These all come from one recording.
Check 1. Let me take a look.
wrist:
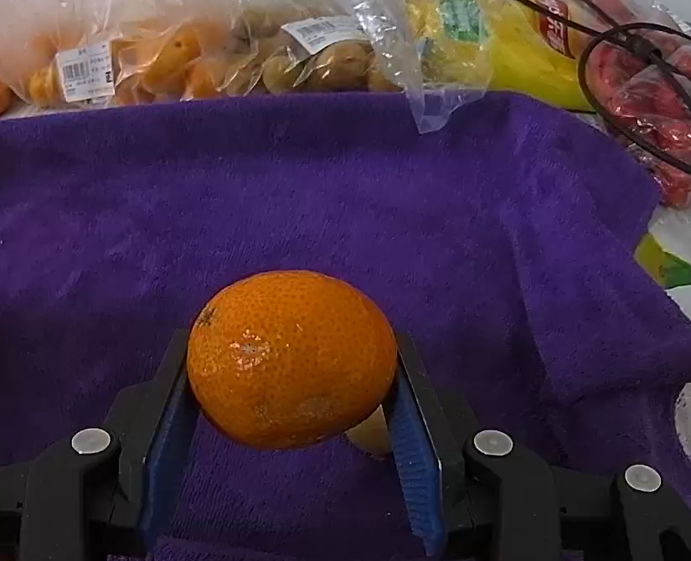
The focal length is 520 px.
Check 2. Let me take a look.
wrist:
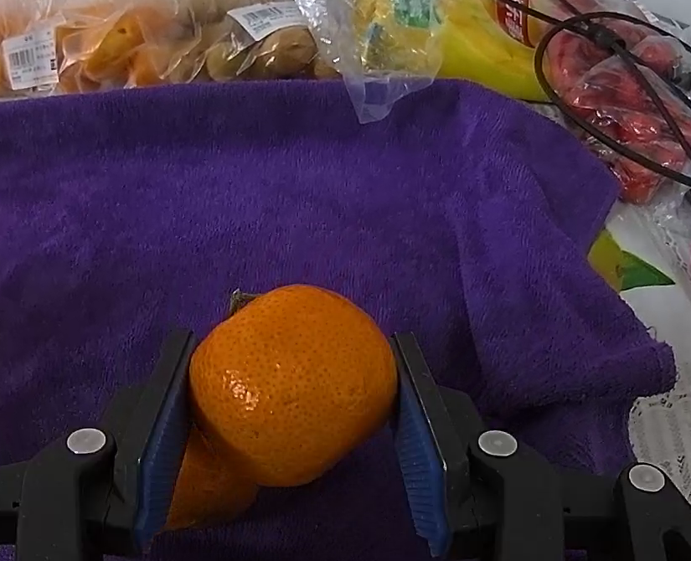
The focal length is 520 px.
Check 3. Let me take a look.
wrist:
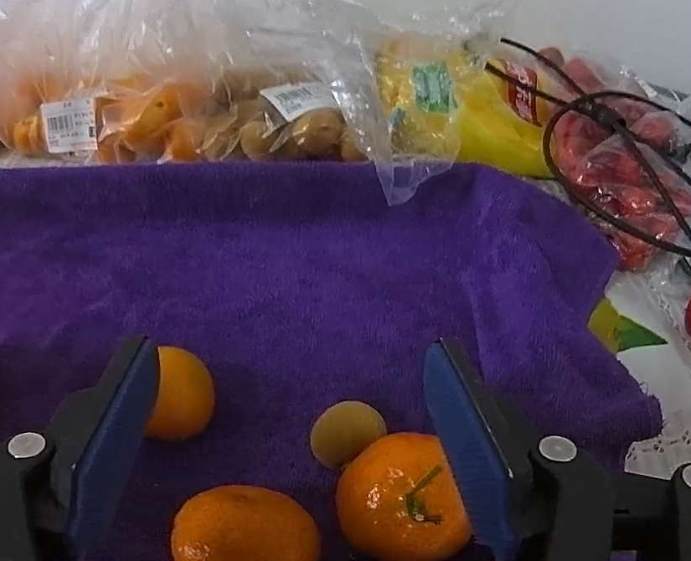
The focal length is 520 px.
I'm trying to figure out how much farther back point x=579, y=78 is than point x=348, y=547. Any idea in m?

0.167 meters

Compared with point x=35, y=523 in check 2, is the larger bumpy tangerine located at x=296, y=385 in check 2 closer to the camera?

no

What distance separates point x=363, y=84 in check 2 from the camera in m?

0.191 meters

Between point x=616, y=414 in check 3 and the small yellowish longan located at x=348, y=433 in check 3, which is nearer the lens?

point x=616, y=414 in check 3

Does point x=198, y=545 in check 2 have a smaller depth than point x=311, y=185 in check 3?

yes

